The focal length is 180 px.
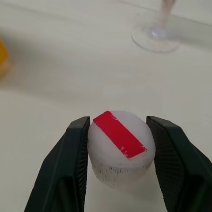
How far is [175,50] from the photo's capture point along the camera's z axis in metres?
0.26

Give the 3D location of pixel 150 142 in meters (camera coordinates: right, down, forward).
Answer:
(0.021, 0.017, 0.082)

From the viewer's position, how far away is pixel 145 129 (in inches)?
3.37

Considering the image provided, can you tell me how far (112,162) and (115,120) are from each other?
20 mm

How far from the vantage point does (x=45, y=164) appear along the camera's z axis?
0.207ft

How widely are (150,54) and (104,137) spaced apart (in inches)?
8.12

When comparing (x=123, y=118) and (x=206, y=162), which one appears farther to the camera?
(x=123, y=118)

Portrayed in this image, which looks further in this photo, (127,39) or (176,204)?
(127,39)

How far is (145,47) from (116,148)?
219mm

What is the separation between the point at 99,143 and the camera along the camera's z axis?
80 millimetres

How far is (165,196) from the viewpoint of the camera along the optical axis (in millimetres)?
75

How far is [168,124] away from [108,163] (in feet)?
0.11

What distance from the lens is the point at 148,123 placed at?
0.10 meters

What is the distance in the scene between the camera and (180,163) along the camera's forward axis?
6.3cm

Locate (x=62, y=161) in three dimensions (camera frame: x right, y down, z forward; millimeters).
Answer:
(-16, 20, 62)

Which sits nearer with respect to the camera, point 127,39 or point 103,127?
point 103,127

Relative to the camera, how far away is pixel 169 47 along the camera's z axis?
0.869 ft
